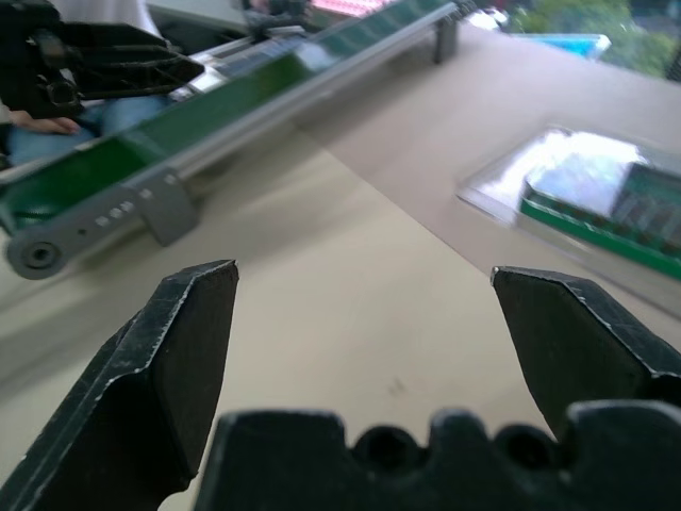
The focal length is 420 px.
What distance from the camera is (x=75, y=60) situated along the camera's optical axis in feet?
1.028

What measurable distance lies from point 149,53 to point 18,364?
27.2 centimetres

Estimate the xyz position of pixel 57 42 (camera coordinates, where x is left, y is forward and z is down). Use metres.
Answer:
(0.195, 0.292, -0.150)

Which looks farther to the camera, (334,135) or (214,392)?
(334,135)

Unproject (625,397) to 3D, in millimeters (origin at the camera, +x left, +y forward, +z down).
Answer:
(-42, 61, 21)

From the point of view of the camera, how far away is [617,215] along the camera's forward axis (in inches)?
12.55

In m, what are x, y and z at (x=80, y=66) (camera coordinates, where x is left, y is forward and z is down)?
(0.195, 0.318, -0.145)

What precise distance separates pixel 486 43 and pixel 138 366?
70.4 cm

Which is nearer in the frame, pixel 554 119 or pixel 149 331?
pixel 149 331

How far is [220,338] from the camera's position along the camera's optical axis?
0.288 feet

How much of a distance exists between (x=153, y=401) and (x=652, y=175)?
16.44 inches

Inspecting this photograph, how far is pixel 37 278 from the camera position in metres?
0.284

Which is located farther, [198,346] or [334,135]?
[334,135]

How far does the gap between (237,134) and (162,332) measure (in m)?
0.326

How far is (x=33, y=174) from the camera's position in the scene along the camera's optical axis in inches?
12.59

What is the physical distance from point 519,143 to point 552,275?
40.1 centimetres

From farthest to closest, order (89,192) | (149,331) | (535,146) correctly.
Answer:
1. (535,146)
2. (89,192)
3. (149,331)

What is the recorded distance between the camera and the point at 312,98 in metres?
0.412

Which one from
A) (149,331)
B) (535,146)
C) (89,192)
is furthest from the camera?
(535,146)

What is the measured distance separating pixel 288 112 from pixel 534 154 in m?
0.245

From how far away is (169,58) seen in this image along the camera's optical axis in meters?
0.360

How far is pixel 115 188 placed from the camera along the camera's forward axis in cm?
30.6

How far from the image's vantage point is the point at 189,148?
0.338 metres
